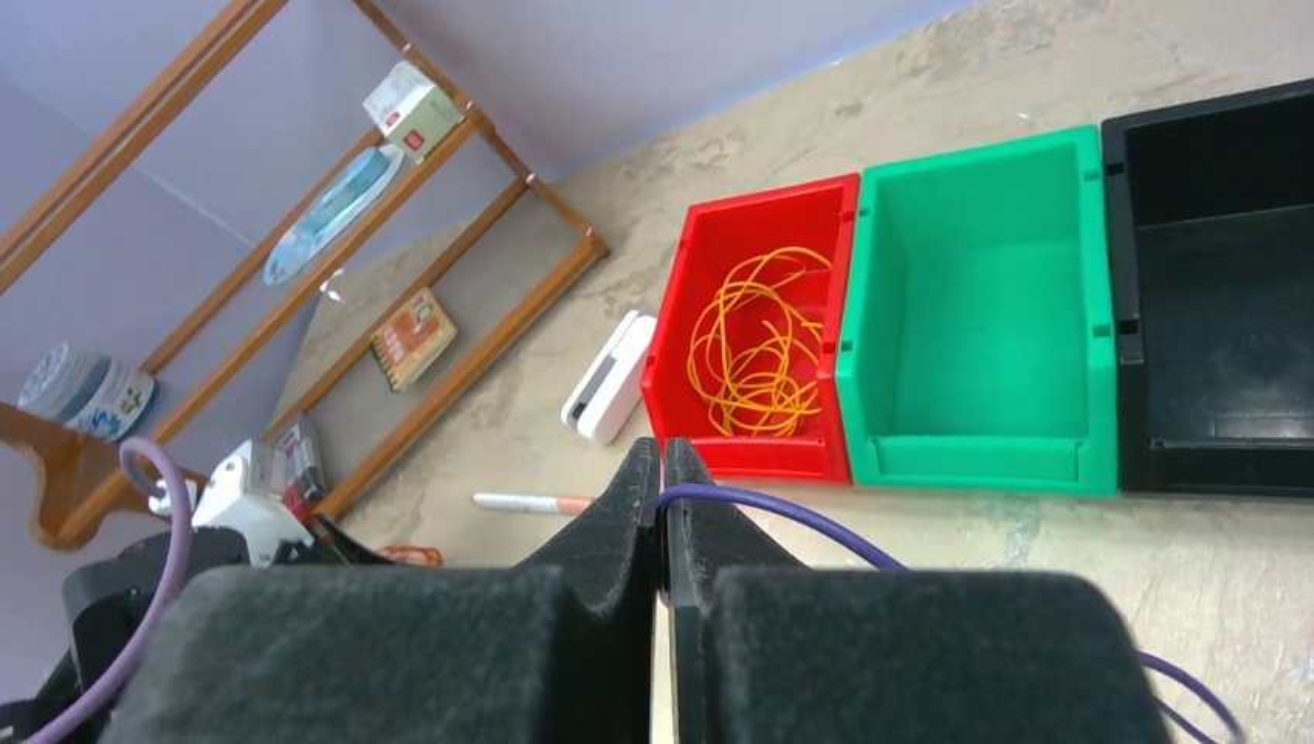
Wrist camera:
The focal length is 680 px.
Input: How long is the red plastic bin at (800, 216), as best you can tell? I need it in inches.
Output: 7 in, roughly.
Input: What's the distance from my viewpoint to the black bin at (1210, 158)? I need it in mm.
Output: Maybe 329 mm.
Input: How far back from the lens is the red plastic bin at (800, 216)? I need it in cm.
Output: 43 cm.
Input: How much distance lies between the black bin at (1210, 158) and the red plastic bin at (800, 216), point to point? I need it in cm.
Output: They're about 21 cm apart.
